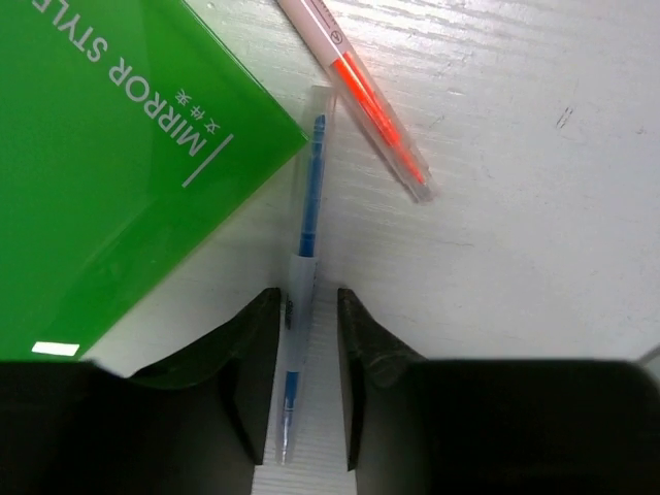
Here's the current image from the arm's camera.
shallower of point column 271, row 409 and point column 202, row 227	point column 202, row 227
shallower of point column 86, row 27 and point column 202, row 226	point column 86, row 27
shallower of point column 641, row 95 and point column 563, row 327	point column 641, row 95
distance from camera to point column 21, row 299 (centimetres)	14
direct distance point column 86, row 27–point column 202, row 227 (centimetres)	6
